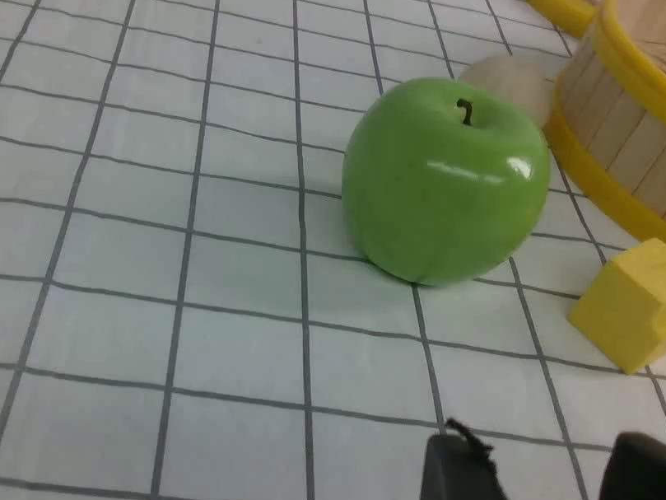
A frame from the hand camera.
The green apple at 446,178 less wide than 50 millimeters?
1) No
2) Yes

1

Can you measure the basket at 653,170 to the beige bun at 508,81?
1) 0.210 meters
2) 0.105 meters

2

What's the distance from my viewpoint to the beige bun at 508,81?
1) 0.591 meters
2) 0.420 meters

2

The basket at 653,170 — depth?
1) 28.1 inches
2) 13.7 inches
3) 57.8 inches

2

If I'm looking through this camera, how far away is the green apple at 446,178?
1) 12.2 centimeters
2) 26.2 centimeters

2

